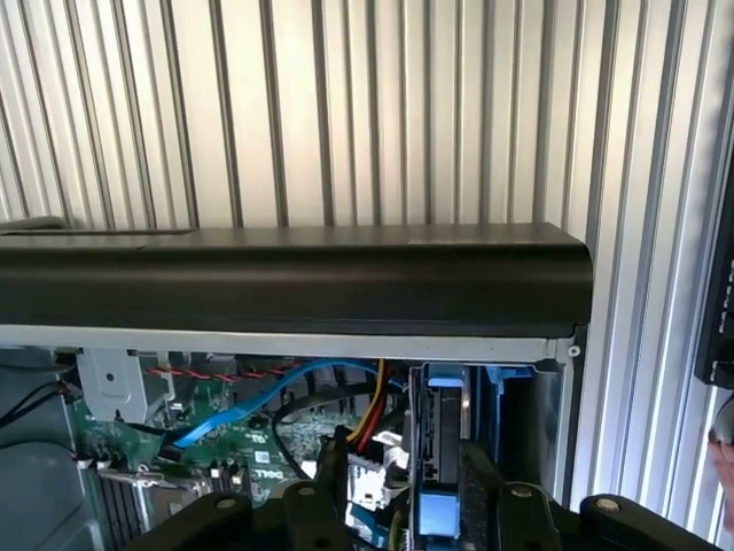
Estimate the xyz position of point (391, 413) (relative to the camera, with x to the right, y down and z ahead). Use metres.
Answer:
(0.014, 0.071, 0.242)

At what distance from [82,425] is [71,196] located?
21.8cm

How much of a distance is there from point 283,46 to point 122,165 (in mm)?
175

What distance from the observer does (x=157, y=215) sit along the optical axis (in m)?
0.391

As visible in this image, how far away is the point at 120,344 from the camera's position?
225 millimetres

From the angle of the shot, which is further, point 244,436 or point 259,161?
point 244,436

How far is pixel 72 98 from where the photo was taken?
373 millimetres

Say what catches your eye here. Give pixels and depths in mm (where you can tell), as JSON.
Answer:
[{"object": "disk", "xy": [442, 432], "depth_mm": 231}, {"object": "green motherboard", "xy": [127, 442], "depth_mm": 432}, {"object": "ribbed aluminium table", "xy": [344, 103], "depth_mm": 344}, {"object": "blue SATA cable", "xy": [248, 408]}, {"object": "black case wall", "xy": [298, 276], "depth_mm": 202}]

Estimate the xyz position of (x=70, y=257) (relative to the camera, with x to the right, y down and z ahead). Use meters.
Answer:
(-0.147, -0.012, 0.222)

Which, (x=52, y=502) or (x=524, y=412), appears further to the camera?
(x=52, y=502)

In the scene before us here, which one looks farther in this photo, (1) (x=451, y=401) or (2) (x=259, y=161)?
(2) (x=259, y=161)

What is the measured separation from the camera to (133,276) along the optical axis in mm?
215

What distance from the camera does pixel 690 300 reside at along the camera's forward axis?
1.127 ft

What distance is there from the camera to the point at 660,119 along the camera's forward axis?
0.315 m

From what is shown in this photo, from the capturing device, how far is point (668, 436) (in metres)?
0.374

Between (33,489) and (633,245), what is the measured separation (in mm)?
537

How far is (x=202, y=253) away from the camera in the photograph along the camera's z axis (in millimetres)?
213

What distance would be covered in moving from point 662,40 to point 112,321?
0.383m
